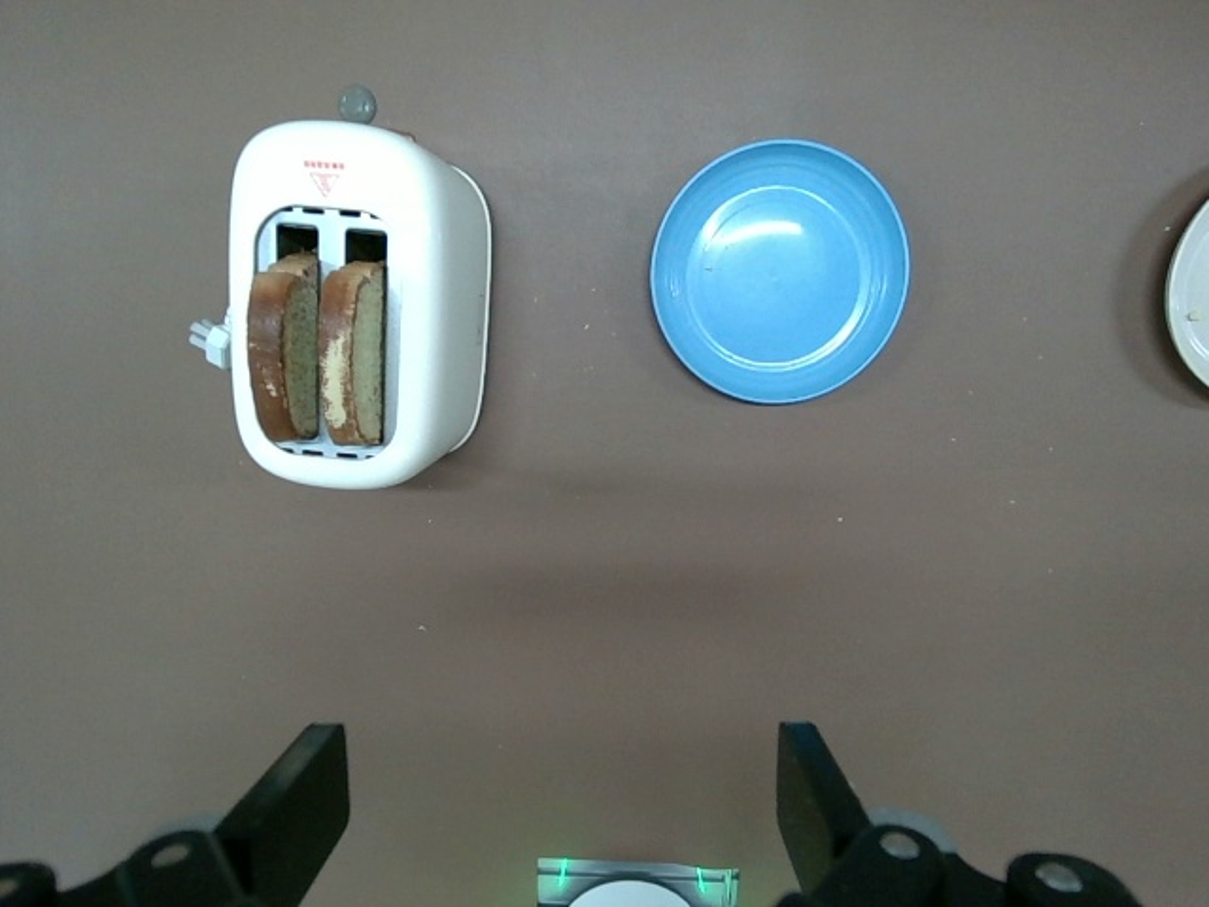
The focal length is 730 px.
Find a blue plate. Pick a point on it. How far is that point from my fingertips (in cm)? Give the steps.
Where the fingertips would meet: pixel (564, 738), depth ~ 16.4 cm
Blue plate: pixel (783, 259), depth ~ 57.6 cm
Forward = object depth - fingertip depth = 57.6 - 16.4 = 41.2 cm
Right of the fingertips ~ 14.6 cm
Down from the fingertips ~ -22.1 cm
Distance = sqrt(forward**2 + right**2 + down**2) = sqrt(41.2**2 + 14.6**2 + (-22.1)**2) = 49.0 cm
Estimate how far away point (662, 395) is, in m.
0.608
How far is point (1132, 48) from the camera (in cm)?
54.6
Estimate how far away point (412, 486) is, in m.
0.628
